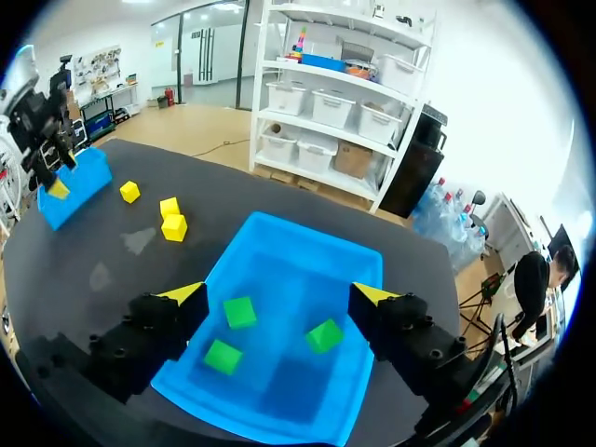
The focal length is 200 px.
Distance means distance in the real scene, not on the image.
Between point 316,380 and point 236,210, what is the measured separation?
29.0cm

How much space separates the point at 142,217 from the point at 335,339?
365 mm

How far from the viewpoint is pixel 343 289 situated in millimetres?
253

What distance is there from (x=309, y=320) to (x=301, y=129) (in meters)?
1.47

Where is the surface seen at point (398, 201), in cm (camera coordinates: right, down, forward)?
(91.7, -12.8, 142.6)

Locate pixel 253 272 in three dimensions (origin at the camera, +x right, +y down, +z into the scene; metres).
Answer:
(-0.043, 0.074, 0.255)

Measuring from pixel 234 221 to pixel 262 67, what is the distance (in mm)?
1279

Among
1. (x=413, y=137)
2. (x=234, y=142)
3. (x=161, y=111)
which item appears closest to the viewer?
(x=413, y=137)

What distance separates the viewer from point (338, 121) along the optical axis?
3.902 feet

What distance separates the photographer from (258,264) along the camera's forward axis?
265 millimetres

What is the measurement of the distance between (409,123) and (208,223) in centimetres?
128.8

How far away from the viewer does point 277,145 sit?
1444mm

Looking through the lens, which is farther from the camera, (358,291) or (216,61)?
(216,61)

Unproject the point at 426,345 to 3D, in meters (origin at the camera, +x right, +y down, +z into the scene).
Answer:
(0.049, 0.045, 0.045)

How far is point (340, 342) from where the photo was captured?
196 mm

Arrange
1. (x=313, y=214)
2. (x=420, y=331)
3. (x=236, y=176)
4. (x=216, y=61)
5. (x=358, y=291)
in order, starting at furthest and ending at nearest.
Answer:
1. (x=216, y=61)
2. (x=236, y=176)
3. (x=313, y=214)
4. (x=358, y=291)
5. (x=420, y=331)

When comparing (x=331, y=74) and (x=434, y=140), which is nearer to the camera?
(x=331, y=74)

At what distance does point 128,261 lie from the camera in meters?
0.23

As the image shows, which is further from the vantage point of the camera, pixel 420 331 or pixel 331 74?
pixel 331 74

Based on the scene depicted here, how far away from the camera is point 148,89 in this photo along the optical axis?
2.56 metres

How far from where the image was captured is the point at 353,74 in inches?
39.43

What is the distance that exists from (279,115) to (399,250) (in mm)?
1243

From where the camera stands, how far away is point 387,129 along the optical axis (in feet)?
3.55
